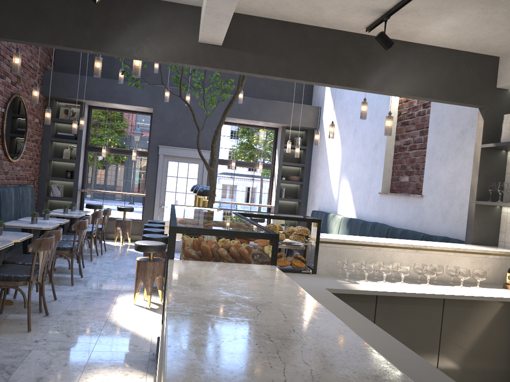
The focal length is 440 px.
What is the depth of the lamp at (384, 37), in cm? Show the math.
Edges: (384, 20), (392, 46)
True span ~ 22.2 cm
Span in pixels = sqrt((392 - 384)**2 + (46 - 20)**2) = 27 px
Depth = focal length * true span / span in pixels = 440 * 22.2 / 27 = 361.8 cm
